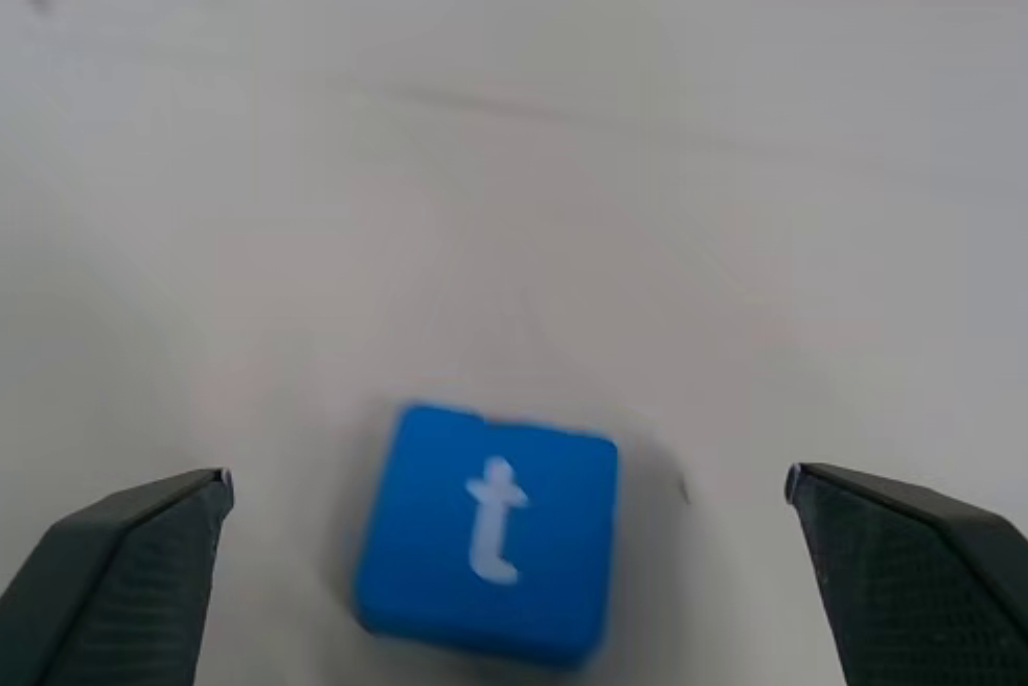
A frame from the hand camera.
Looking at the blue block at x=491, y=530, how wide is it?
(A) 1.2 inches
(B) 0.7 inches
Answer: A
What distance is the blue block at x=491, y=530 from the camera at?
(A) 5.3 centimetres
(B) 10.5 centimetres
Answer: B
